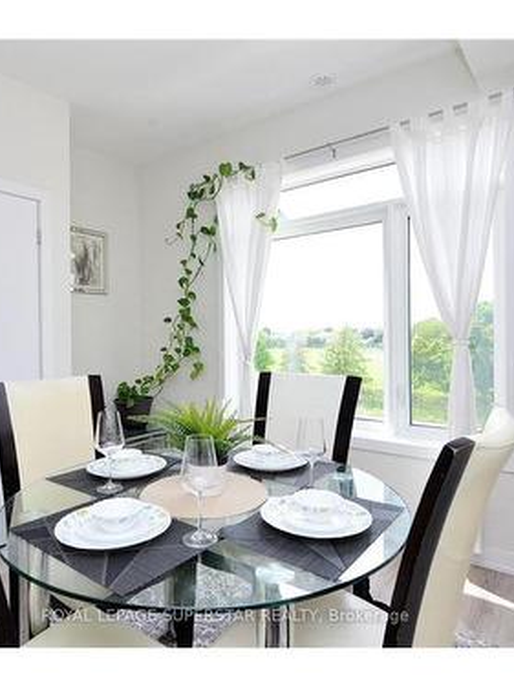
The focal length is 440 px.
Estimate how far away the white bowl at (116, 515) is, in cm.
104.8
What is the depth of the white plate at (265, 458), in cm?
157.7
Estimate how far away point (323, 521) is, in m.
1.087
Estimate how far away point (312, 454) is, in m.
1.414
